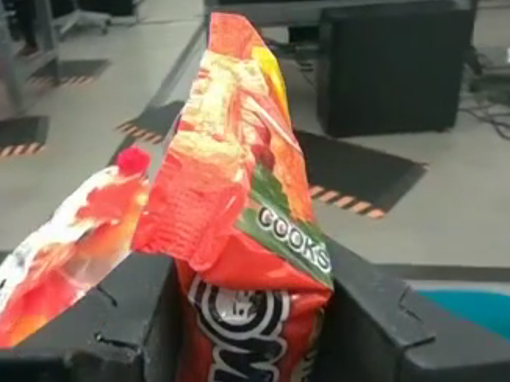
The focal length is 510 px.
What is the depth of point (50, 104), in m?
2.978
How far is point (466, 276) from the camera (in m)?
1.466
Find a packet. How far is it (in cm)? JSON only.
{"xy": [229, 215], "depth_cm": 8.2}
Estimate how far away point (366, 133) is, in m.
2.327
